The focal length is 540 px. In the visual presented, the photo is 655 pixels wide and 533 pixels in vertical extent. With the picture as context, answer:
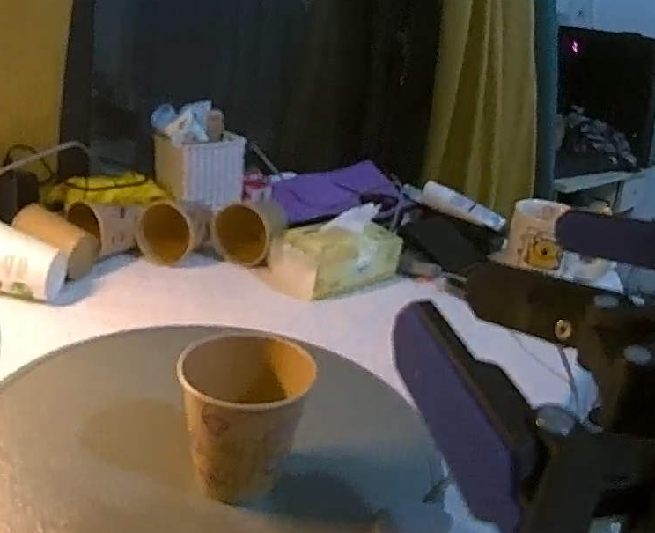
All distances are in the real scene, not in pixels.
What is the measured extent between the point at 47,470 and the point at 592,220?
12.49 inches

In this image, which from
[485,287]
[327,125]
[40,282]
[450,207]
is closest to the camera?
[485,287]

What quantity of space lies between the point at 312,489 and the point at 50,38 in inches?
21.11

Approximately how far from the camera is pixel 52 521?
0.809ft

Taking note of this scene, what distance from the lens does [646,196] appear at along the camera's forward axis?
172.0 centimetres

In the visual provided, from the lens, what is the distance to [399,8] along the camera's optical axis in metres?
1.194

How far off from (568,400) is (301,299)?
28.3 cm

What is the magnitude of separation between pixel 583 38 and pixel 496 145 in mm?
940

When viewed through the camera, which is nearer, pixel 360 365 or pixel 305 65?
pixel 360 365

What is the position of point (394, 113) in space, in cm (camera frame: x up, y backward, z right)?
(36.6, -128.9, 17.4)

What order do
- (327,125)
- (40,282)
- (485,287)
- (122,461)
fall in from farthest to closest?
(327,125) > (40,282) > (122,461) > (485,287)

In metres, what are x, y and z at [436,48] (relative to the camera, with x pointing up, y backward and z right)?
(0.497, -1.200, 0.278)

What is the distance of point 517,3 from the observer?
3.792ft

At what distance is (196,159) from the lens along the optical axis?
657mm

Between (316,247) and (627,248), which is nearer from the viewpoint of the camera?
(627,248)

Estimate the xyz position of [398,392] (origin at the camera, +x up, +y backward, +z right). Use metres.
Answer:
(-0.101, -0.425, 0.060)

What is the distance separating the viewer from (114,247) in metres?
0.559

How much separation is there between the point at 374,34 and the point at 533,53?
1.343 feet

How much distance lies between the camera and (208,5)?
0.865m

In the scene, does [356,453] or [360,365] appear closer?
[356,453]

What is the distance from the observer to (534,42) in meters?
1.190

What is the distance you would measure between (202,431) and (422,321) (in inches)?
7.33

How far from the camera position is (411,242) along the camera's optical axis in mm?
671
